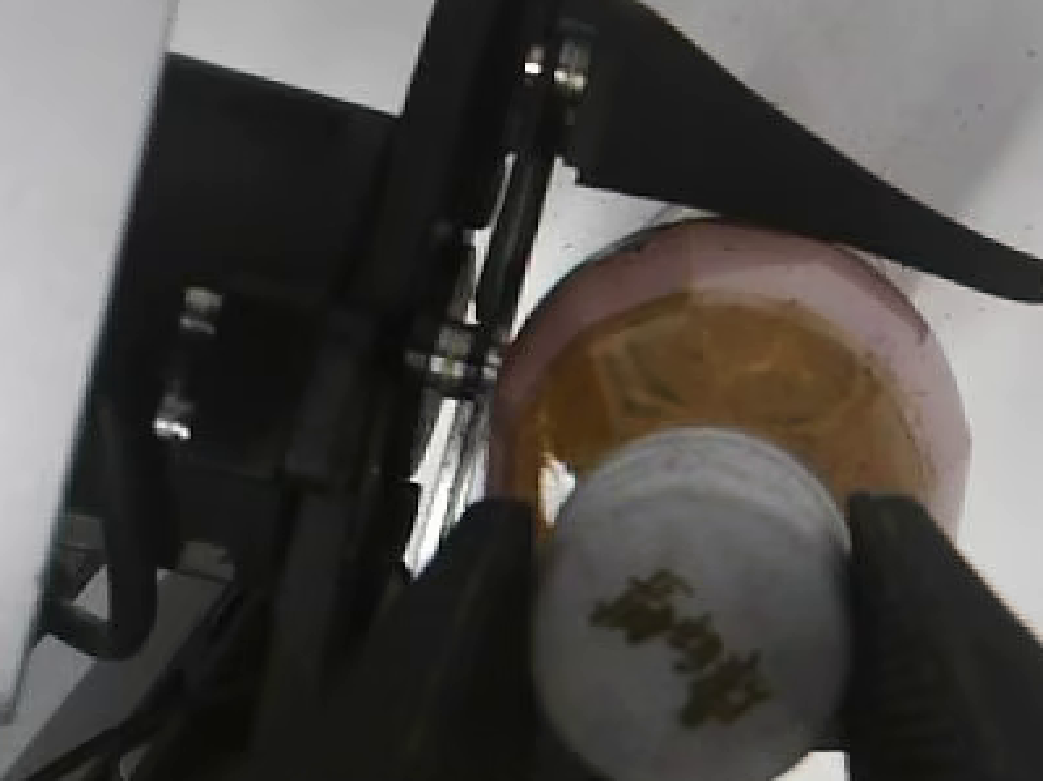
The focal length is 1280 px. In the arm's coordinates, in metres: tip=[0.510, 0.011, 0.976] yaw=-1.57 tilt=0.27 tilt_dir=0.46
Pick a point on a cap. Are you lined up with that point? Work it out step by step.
Cap: at (683, 609)
Going straight down, the gripper lands at: (697, 596)
Gap right in the image ≈ 0.000 m
Gap up in the image ≈ 0.003 m
Image right, in the arm's axes = (cos(yaw), sin(yaw)) = (cos(-1.57), sin(-1.57)) = (0.001, -1.000)
Image up, in the arm's axes = (-sin(yaw), cos(yaw)) = (1.000, 0.001)
Move = gap right * image right + gap up * image up = 0.000 * (0.001, -1.000) + 0.003 * (1.000, 0.001) = (0.003, 0.000) m
Goal = tip + move = (0.510, 0.011) + (0.003, 0.000) = (0.513, 0.011) m
Distance to move = sqrt(0.003^2 + 0.000^2) = 0.003 m
Lined up (within 0.02 m)? 0.003 < 0.02, so yes
